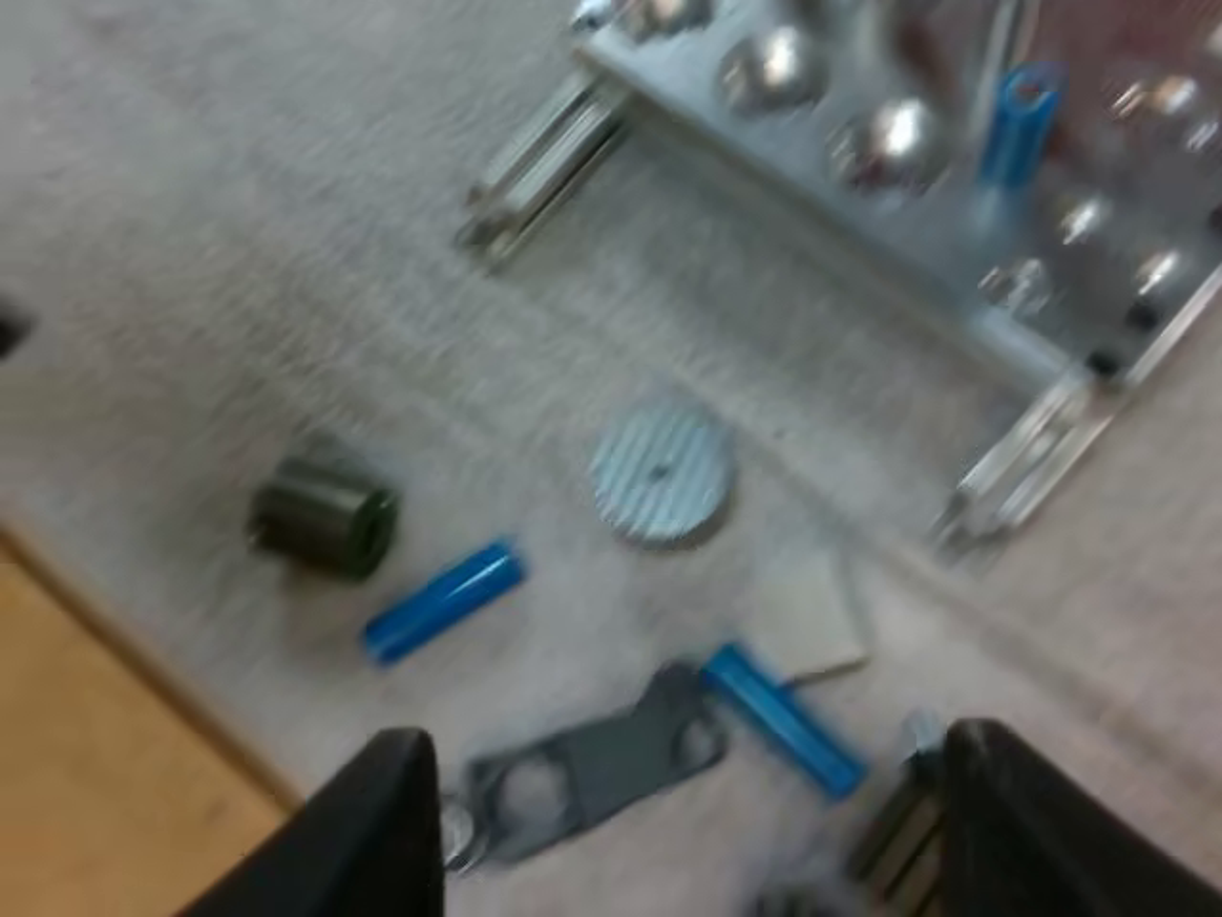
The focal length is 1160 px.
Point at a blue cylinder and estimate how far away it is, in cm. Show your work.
Position in the image: (478, 581)
Edge pixels: (366, 651), (516, 556)
Apparent span = √((516 − 366)² + (651 − 556)²) = 178 px
Physical span ≈ 6.6 cm
Depth = focal length × physical span / apparent span = 1160 × 6.6 / 178 = 43.0 cm
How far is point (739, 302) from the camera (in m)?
0.47
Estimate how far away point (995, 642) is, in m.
0.42
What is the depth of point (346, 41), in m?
0.53
